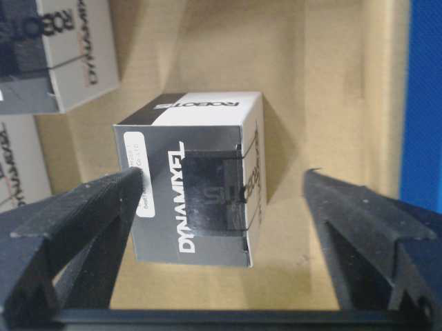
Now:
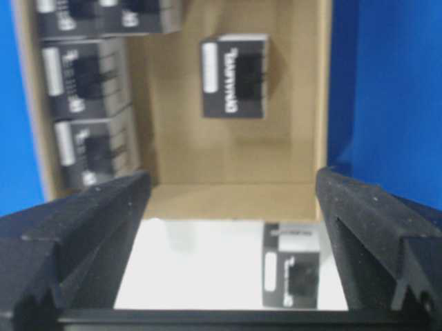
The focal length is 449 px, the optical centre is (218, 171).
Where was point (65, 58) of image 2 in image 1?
out of view
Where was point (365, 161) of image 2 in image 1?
out of view
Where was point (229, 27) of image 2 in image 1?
[190, 83]
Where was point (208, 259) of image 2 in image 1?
out of view
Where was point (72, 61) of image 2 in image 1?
out of view
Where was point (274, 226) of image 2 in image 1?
out of view
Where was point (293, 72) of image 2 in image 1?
[307, 155]
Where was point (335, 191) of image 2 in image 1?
on the gripper
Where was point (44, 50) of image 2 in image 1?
out of view
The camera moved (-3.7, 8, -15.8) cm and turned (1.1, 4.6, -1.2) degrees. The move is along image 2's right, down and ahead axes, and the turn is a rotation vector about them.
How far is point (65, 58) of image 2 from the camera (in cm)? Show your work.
In image 1: out of view, so can't triangulate
Depth ≈ 34.2 cm
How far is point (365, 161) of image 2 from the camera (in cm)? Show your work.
In image 1: out of view, so can't triangulate
Depth ≈ 39.0 cm
